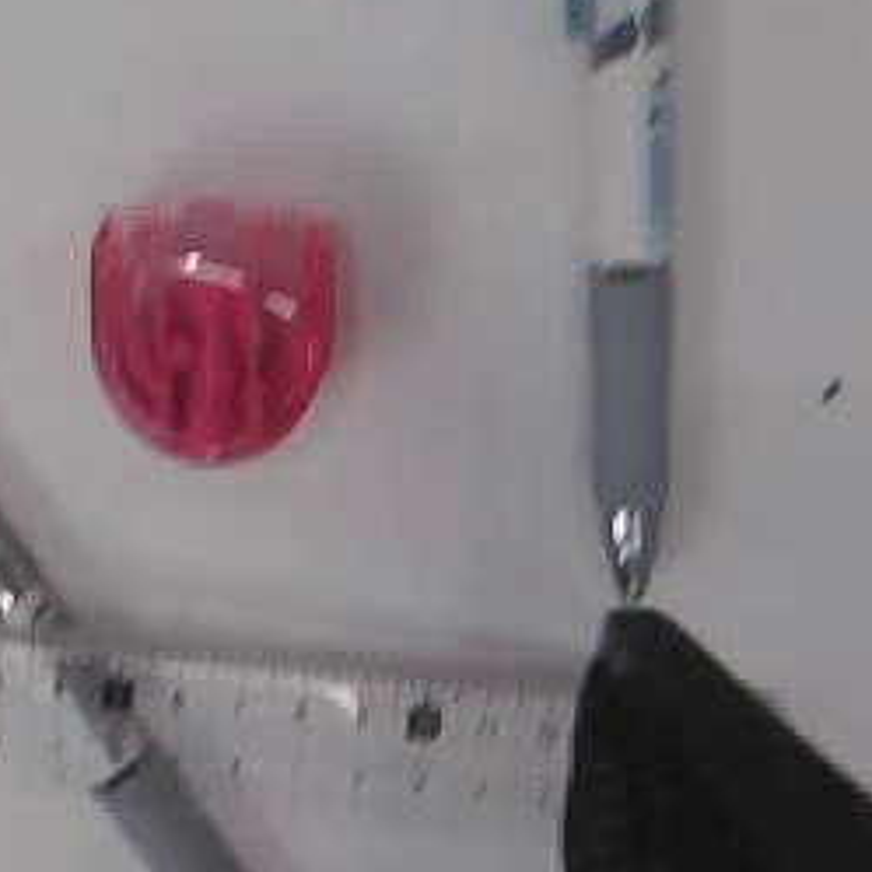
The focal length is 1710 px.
Is the pink pencil sharpener located at column 218, row 330 more than 6.3 cm wide? Answer yes or no. No.
Hey, the place where the pink pencil sharpener located at column 218, row 330 is: how would the grey pen located at column 33, row 635 have to move to get there, in the camera's left/right, up/down and forward/back? Measure in centimetres. 3.1 to the right; 5.1 up; 2.5 back
From the viewpoint of the camera, is the blue-grey pen located at column 621, row 176 to the right or left of the pink pencil sharpener located at column 218, row 330? right
Hey, in this wrist-cam shot, is the blue-grey pen located at column 621, row 176 down or up from the grey pen located at column 33, row 635? up
